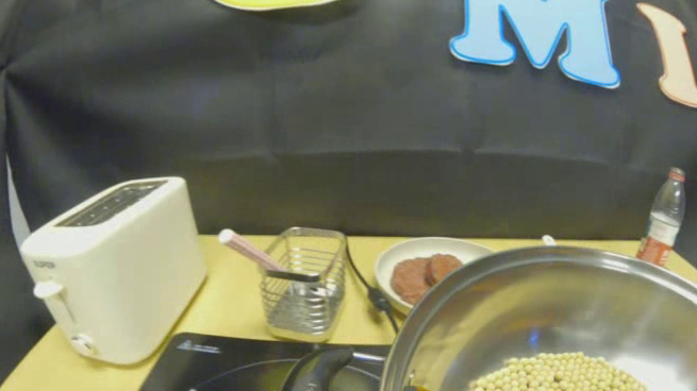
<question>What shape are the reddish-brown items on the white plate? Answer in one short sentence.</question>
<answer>They are flat and round, like discs.</answer>
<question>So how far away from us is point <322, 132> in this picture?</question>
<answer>Close to 508 mm.</answer>
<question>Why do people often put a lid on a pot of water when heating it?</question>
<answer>So it boils faster</answer>
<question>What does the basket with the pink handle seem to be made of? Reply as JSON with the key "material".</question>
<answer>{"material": "metal"}</answer>
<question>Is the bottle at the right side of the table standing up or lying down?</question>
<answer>Standing upright</answer>
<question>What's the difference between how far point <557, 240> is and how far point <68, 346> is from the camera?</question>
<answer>Around 268 mm deeper.</answer>
